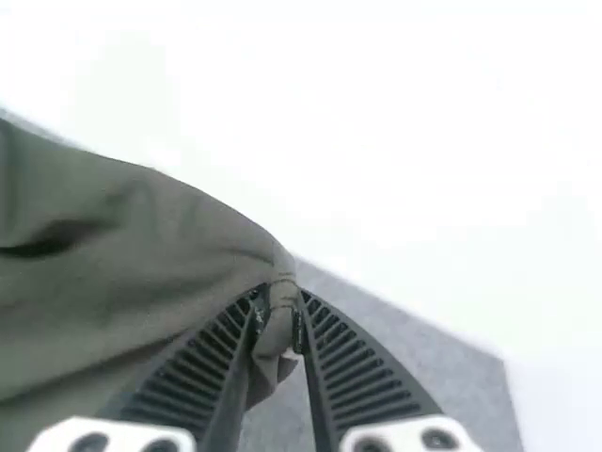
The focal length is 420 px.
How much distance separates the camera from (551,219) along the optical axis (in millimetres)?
495

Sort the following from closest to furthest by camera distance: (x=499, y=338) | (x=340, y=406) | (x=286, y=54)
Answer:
(x=340, y=406)
(x=286, y=54)
(x=499, y=338)

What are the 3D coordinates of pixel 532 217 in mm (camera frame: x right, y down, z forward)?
(260, -10, 497)

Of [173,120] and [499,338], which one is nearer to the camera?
[173,120]

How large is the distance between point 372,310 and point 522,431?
10.42 inches

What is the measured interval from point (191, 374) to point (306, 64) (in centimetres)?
39.0

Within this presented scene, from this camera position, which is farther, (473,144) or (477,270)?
(477,270)

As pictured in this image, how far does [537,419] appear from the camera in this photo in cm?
58.6

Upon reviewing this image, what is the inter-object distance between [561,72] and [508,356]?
1.430ft

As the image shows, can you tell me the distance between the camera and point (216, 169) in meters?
0.502

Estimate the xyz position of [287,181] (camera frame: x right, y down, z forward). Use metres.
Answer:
(-0.028, -0.054, 0.506)

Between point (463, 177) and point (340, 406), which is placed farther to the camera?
point (463, 177)

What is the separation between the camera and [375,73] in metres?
0.428

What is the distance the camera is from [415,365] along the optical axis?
54.6cm

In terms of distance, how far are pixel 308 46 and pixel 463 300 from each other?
0.392 m

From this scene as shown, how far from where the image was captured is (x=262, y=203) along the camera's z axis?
0.526 meters

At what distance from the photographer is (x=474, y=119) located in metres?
0.435

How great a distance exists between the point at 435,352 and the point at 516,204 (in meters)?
0.228

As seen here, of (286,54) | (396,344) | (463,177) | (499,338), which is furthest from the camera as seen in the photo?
(499,338)

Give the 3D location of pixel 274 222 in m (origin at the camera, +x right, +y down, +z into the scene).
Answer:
(-0.047, -0.005, 0.546)

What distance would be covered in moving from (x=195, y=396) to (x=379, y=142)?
1.363ft

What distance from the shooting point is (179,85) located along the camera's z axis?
450 millimetres

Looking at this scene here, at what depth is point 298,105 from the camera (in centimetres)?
45.3
